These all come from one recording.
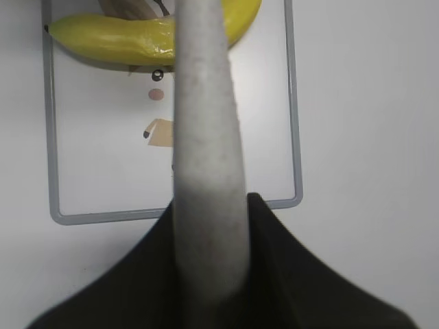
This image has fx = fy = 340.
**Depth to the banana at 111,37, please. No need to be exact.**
0.27 m

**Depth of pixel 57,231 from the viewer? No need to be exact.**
0.29 m

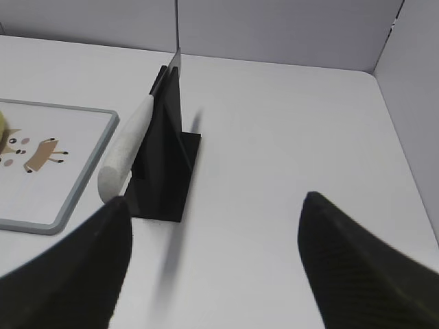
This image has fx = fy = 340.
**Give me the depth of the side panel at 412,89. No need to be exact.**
0.52 m

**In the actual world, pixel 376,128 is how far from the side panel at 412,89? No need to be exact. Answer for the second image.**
0.07 m

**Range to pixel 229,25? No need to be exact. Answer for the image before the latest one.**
0.28 m

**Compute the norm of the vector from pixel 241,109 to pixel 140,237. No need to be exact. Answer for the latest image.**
0.28 m

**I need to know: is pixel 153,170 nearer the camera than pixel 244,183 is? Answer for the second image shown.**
Yep

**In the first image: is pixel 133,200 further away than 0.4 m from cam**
Nope

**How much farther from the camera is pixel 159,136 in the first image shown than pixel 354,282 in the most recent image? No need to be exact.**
0.22 m

